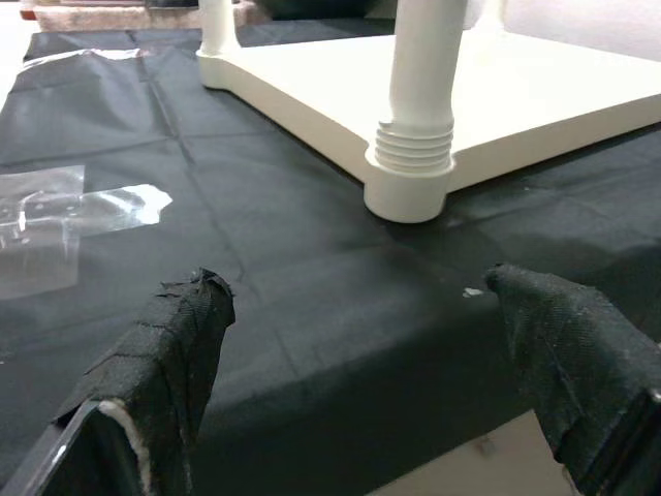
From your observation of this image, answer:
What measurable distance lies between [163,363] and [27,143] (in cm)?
37.7

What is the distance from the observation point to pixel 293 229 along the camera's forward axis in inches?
10.50

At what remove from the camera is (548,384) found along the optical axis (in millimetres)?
81

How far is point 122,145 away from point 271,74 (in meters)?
0.167

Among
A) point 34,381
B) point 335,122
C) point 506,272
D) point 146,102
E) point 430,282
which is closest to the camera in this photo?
point 506,272

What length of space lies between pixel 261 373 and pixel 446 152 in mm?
171

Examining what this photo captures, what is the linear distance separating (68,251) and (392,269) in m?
0.183

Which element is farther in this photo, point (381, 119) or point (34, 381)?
point (381, 119)

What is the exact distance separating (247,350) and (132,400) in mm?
134

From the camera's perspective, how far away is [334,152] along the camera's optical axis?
0.342 metres

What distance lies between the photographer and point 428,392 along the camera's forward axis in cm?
21.6

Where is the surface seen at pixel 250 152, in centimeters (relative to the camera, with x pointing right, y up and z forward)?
(-6.9, 8.1, 35.4)

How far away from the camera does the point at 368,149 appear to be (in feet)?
0.929

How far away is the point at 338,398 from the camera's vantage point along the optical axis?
190mm

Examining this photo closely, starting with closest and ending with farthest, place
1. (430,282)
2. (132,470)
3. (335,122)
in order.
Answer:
(132,470)
(430,282)
(335,122)

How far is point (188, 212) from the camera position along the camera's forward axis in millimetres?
277

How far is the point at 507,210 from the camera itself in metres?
0.296

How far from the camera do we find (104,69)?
1.749ft

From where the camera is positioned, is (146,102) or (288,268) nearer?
(288,268)

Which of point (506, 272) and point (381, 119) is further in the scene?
point (381, 119)

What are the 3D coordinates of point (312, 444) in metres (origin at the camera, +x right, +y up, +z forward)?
(-0.010, -0.089, 0.193)

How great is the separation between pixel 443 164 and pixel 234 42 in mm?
348

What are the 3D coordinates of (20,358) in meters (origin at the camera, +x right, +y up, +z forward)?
(-0.133, -0.046, 0.180)
